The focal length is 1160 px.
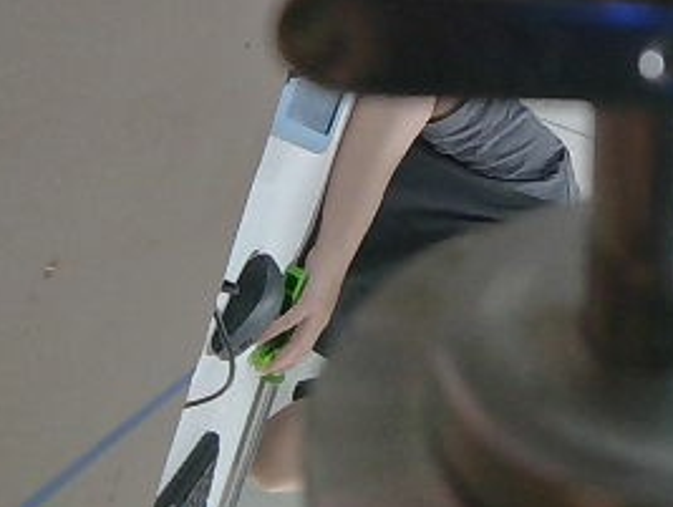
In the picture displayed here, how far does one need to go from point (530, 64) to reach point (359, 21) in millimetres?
18

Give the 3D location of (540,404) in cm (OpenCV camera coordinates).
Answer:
(2.3, 1.7, 13.3)

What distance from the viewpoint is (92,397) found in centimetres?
58.3

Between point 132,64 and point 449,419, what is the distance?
1.181ft

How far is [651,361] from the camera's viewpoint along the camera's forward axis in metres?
0.134

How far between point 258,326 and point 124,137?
0.693m

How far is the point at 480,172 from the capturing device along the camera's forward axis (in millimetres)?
1427

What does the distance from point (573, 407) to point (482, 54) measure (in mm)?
43

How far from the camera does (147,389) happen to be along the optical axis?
2.158 ft

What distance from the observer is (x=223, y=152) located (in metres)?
0.618

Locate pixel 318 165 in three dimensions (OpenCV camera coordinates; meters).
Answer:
(-0.018, -0.095, 1.260)

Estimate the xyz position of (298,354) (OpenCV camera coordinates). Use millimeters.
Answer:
(-41, 113, 1360)

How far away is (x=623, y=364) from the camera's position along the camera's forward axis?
136mm

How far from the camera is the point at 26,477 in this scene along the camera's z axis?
0.549m

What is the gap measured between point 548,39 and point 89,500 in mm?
568

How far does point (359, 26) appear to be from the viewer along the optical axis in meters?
0.113

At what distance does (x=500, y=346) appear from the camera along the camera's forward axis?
0.466ft
